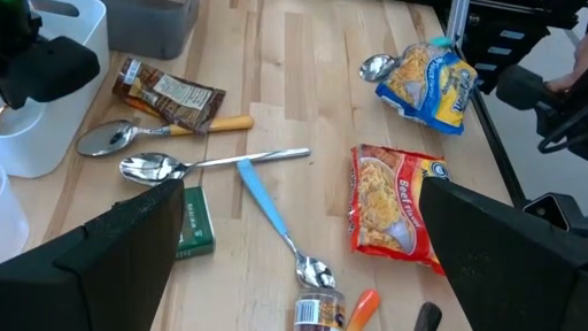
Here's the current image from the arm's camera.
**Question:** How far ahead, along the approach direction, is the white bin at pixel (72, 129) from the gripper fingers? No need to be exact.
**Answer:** Around 26 centimetres to go.

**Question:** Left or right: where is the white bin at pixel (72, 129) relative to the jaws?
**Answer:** It's left for the white bin at pixel (72, 129).

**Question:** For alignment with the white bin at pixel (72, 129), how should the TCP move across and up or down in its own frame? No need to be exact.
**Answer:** Move 22 centimetres left and 8 centimetres down.

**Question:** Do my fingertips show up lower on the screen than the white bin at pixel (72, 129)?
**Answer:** Yes.

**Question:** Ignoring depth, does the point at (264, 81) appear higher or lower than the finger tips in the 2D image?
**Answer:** In the 2D image, the point at (264, 81) appears higher than the finger tips.

